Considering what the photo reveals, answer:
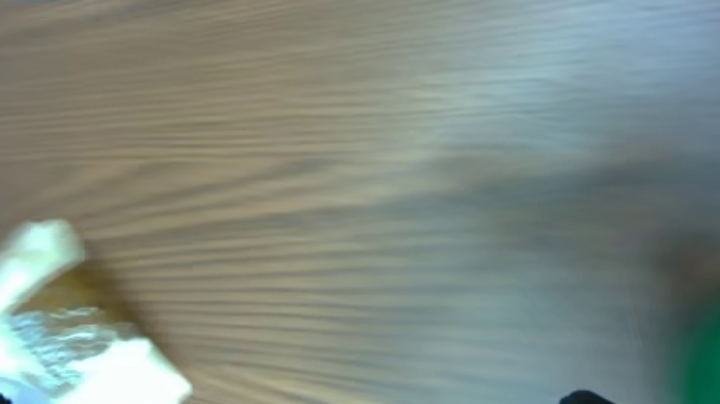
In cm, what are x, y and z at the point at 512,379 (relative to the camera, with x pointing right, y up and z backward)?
(6.7, -7.9, -25.0)

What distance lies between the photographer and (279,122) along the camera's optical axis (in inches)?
10.88

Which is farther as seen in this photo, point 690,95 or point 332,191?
point 332,191

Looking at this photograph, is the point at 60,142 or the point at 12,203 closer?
the point at 60,142

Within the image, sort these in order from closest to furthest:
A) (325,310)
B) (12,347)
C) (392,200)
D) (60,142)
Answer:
(392,200)
(325,310)
(12,347)
(60,142)

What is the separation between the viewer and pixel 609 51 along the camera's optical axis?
0.220 meters

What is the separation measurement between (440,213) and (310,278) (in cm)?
7.6

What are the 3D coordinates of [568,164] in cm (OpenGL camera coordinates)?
(8.2, 1.5, -23.0)

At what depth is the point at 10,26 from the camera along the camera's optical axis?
0.342 m

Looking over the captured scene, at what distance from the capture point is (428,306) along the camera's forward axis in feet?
0.853

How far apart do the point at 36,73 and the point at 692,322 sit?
1.251 feet

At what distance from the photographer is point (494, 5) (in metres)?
0.233

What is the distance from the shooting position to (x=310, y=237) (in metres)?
0.278

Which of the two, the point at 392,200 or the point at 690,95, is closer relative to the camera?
the point at 690,95

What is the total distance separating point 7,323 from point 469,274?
278mm

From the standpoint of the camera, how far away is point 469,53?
0.783 feet

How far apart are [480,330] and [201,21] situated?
8.24 inches

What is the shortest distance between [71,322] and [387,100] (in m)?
0.231

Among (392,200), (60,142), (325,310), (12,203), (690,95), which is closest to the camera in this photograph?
(690,95)

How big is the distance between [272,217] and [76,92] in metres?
0.159

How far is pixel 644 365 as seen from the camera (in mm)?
230

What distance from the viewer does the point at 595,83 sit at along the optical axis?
0.732ft

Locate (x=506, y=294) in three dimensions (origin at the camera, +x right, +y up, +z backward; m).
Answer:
(0.063, -0.041, -0.246)
